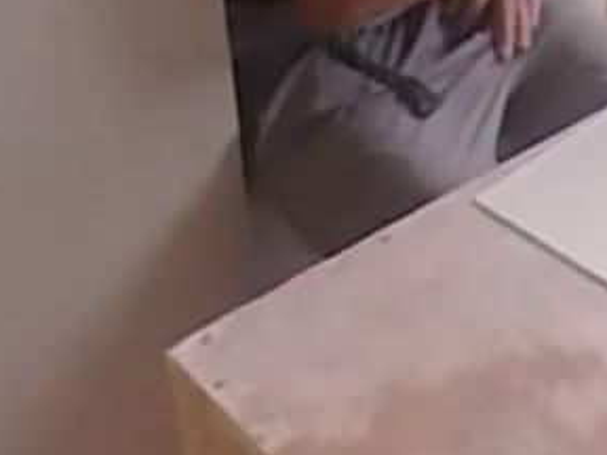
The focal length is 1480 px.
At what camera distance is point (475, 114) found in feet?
5.253

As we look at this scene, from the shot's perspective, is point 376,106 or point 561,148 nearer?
point 561,148

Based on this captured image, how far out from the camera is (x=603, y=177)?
99.1 centimetres

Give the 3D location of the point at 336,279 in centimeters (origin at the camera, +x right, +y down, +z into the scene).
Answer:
(2.1, 3.3, 95.5)

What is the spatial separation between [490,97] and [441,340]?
0.743m

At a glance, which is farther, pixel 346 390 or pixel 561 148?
pixel 561 148

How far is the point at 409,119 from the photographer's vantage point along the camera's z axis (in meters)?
1.512

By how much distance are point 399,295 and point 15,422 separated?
2.211ft

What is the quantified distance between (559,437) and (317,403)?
0.461 feet

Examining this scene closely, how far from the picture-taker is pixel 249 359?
0.883m

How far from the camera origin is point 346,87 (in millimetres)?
1477

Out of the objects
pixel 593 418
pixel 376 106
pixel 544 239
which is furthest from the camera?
pixel 376 106

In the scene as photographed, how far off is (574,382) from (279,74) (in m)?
0.718

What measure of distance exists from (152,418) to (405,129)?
38.2cm

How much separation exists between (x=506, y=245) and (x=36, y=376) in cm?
64.0

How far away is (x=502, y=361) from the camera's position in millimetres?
885

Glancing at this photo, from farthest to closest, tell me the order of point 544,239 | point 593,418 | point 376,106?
1. point 376,106
2. point 544,239
3. point 593,418

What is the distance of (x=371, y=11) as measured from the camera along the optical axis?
57.10 inches

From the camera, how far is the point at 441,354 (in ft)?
2.915

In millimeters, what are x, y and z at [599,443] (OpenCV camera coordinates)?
(169, 124, 833)

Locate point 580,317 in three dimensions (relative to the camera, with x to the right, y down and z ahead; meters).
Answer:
(0.170, 0.056, 0.901)

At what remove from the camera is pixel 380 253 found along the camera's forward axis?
965mm
